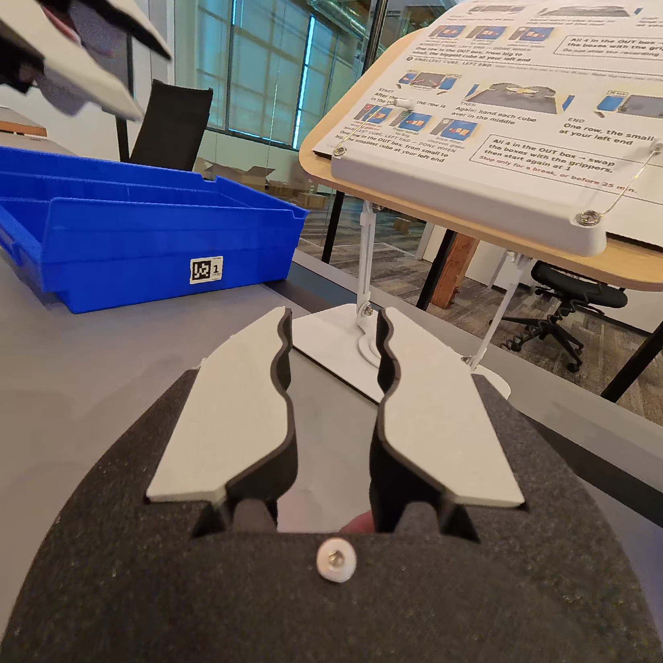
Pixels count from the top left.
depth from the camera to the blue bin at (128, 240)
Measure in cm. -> Approximately 29.3cm
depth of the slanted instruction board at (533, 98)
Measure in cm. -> Approximately 26.7cm
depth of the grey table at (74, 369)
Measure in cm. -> Approximately 23.7cm
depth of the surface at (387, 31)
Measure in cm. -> Approximately 395.8cm
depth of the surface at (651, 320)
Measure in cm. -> Approximately 329.7cm
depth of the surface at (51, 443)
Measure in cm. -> Approximately 18.4cm
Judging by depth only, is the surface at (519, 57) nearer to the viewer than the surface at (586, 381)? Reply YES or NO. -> YES
